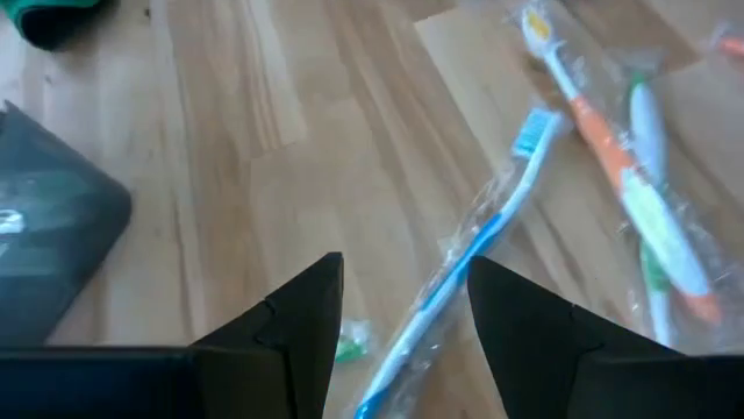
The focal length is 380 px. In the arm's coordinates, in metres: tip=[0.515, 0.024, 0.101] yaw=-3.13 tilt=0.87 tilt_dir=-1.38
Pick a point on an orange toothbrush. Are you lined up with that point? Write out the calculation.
Orange toothbrush: pixel (615, 163)
Where the gripper would land, going straight down: (429, 328)
Error right in the picture ≈ 0.095 m
Error up in the picture ≈ 0.072 m
Picture right, in the arm's axes = (cos(yaw), sin(yaw)) = (cos(-3.13), sin(-3.13)) = (-1.000, -0.012)
Picture up, in the arm's axes = (-sin(yaw), cos(yaw)) = (0.012, -1.000)
Move = error right × picture right + error up × picture up = 0.095 × (-1.000, -0.012) + 0.072 × (0.012, -1.000) = (-0.094, -0.073) m
New position = tip + move = (0.515, 0.024) + (-0.094, -0.073) = (0.421, -0.049) m
Distance to move = √((-0.094)² + (-0.073)²) = 0.119 m
Lined up (within 0.02 m)? 0.119 ≥ 0.02, so no
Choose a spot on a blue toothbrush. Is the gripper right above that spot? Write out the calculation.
Blue toothbrush: pixel (492, 224)
Where the gripper would land, going straight down: (429, 328)
Error right in the picture ≈ 0.035 m
Error up in the picture ≈ 0.047 m
Picture right, in the arm's axes = (cos(yaw), sin(yaw)) = (cos(-3.13), sin(-3.13)) = (-1.000, -0.012)
Picture up, in the arm's axes = (-sin(yaw), cos(yaw)) = (0.012, -1.000)
Move = error right × picture right + error up × picture up = 0.035 × (-1.000, -0.012) + 0.047 × (0.012, -1.000) = (-0.034, -0.047) m
New position = tip + move = (0.515, 0.024) + (-0.034, -0.047) = (0.481, -0.023) m
Distance to move = √((-0.034)² + (-0.047)²) = 0.058 m
Lined up (within 0.02 m)? 0.058 ≥ 0.02, so no
